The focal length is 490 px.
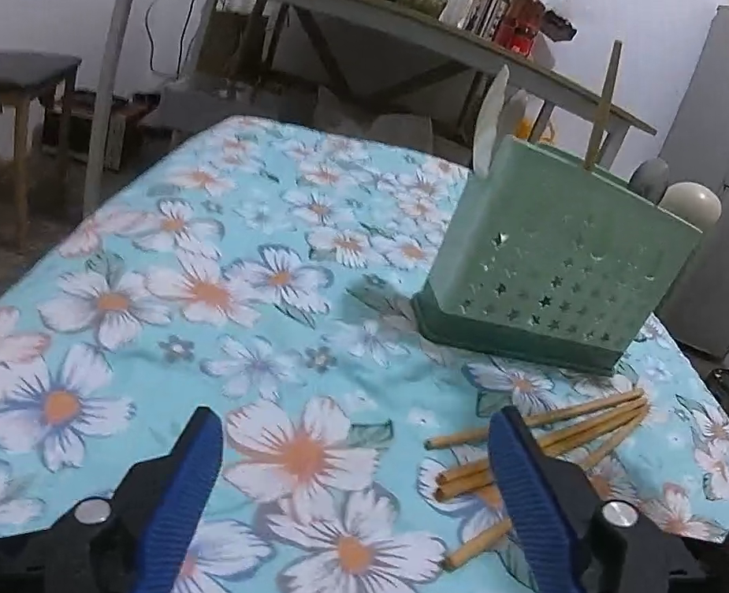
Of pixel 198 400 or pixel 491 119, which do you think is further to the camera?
pixel 491 119

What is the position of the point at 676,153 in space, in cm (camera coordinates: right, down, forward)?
(152.9, -69.7, 194.4)

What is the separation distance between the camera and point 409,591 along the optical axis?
156 millimetres

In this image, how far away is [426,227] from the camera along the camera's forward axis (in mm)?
476

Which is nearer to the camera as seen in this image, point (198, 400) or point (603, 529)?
point (603, 529)

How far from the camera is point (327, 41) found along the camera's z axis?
170.3 centimetres

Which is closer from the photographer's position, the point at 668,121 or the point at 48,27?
the point at 48,27

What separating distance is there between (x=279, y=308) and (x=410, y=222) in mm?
228

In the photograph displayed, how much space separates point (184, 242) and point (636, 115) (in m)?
2.45

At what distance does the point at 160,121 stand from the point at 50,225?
0.42 metres

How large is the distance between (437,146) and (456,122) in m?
0.44

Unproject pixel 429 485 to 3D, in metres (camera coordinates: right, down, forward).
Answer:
(0.030, 0.086, 0.209)

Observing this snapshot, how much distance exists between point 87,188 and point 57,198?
275mm

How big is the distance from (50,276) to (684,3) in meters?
2.73

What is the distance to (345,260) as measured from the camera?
1.189 ft

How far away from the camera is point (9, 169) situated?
124.3cm

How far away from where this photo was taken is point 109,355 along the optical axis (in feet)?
0.66

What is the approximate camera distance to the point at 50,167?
134.6cm

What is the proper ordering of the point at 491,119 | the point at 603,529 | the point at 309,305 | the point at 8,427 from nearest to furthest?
1. the point at 603,529
2. the point at 8,427
3. the point at 491,119
4. the point at 309,305

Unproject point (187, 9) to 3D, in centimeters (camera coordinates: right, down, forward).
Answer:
(-73.8, -121.5, 169.1)

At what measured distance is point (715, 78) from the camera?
168.0 cm

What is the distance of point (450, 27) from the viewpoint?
0.79 metres

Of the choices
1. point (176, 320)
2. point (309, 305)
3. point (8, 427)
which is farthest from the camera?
point (309, 305)
